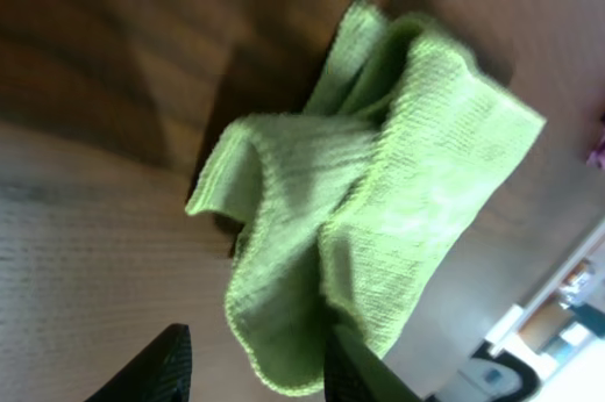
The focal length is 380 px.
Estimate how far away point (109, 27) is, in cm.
8.3
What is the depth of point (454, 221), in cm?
18.8
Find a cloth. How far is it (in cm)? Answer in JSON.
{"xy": [356, 181], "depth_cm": 12.1}
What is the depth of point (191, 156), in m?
0.116
